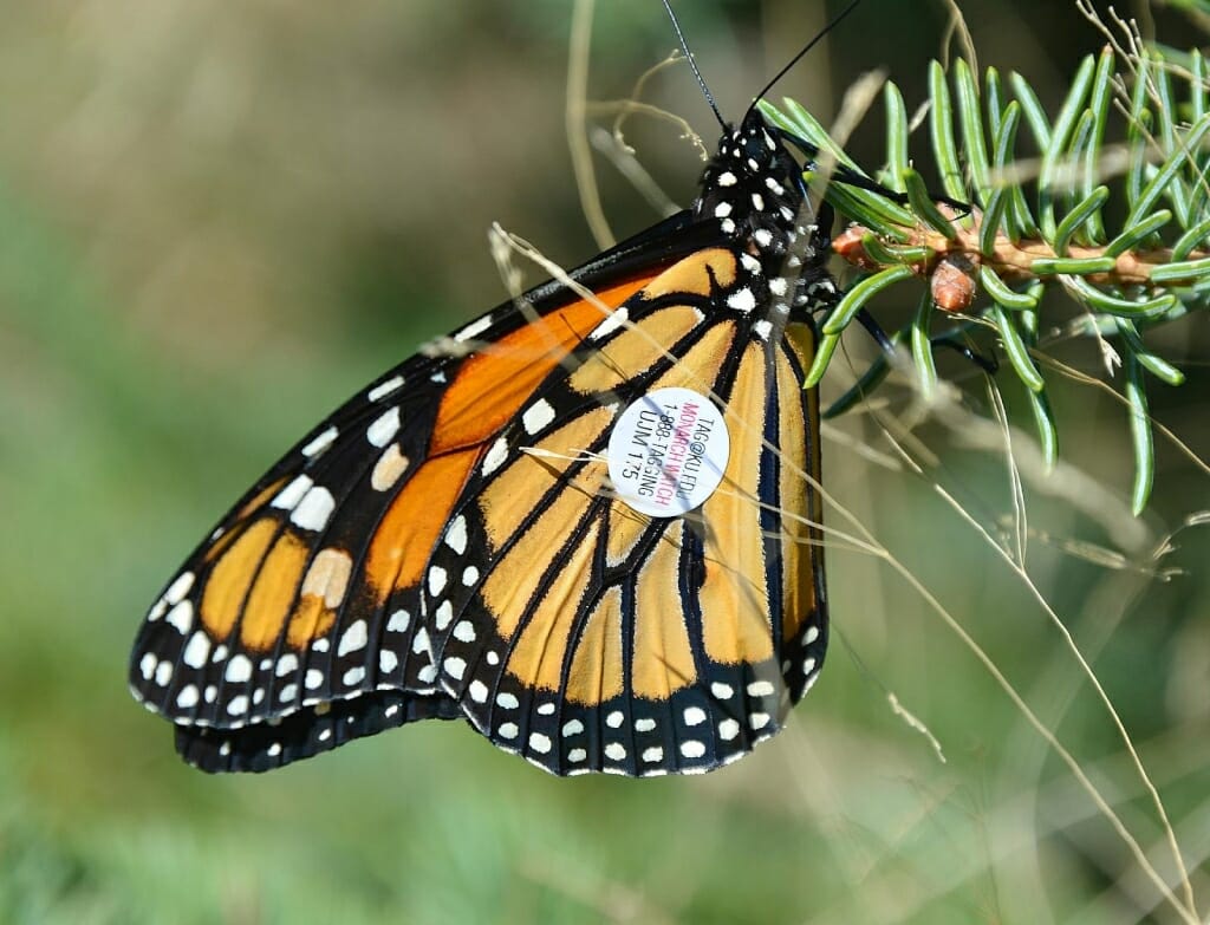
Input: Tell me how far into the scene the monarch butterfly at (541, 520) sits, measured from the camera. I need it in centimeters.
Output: 13.0 cm.
